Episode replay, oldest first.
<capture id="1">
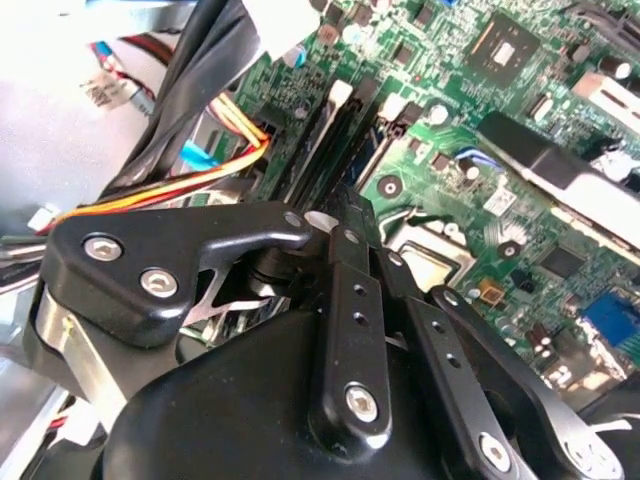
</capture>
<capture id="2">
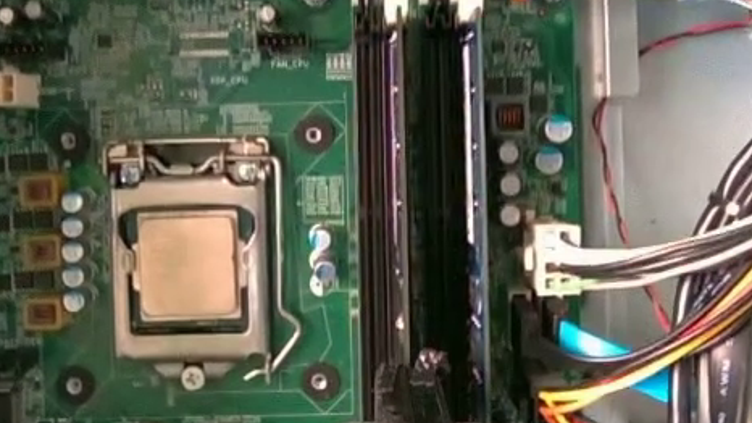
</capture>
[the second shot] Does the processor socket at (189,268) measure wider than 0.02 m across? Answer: yes
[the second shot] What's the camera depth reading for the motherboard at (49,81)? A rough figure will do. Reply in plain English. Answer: Approximately 0.20 m.
